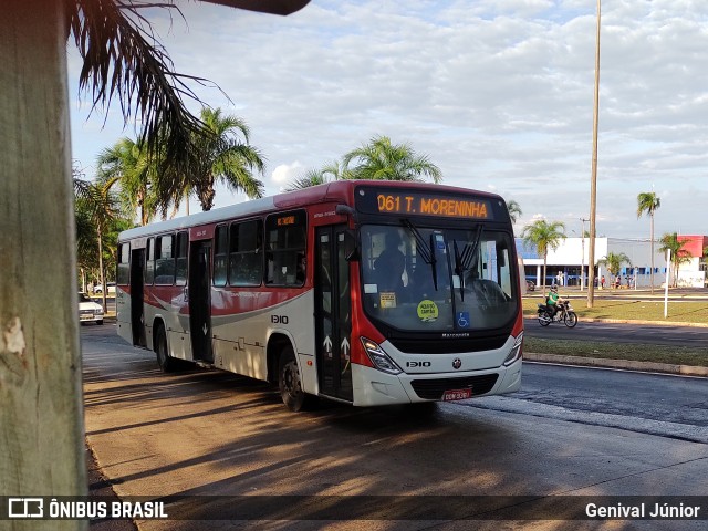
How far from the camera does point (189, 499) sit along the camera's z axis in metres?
6.16

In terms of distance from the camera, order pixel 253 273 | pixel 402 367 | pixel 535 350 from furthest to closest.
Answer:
pixel 535 350, pixel 253 273, pixel 402 367

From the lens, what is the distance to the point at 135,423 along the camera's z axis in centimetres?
953

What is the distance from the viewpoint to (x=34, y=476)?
2.12 metres

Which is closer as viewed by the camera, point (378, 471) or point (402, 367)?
point (378, 471)

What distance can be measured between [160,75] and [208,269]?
6447mm

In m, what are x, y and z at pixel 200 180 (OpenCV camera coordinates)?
(-1.82, -1.01, 8.57)

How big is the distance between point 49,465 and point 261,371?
27.9 ft

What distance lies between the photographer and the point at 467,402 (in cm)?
1083

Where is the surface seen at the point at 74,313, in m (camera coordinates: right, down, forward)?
(-0.84, 0.15, 2.18)

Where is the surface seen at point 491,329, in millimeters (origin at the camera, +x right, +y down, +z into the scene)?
(1700, 785, 8906)

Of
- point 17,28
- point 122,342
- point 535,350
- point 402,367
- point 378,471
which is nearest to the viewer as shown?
point 17,28

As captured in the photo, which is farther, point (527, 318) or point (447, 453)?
point (527, 318)

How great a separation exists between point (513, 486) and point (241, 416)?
4.65 metres

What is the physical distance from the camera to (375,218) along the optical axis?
866 centimetres

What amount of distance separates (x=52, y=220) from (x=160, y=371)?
13.7m

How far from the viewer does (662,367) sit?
14.0 meters

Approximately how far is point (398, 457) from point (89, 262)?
126 feet

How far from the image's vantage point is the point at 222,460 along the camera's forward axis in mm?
7445

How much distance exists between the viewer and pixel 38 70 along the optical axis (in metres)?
2.12

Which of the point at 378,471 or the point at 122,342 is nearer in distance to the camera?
the point at 378,471

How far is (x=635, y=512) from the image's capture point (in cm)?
557

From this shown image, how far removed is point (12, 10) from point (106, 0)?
119 inches
